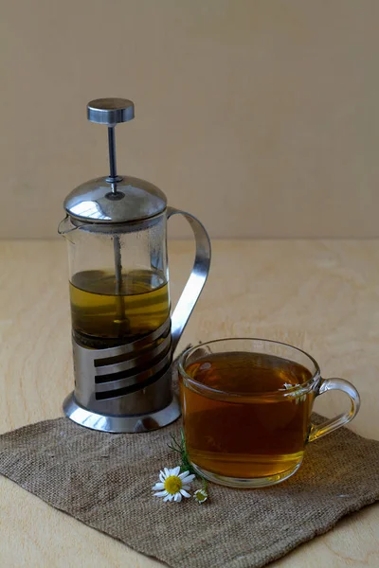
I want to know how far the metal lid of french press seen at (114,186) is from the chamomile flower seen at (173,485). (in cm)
About 18.7 centimetres
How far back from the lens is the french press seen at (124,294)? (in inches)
About 32.0 inches
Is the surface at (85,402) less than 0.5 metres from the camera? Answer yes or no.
No
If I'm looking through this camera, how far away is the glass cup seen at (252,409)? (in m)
About 0.741 metres
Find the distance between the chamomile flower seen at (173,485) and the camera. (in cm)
About 75.7 centimetres
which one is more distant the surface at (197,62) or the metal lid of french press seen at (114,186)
The surface at (197,62)
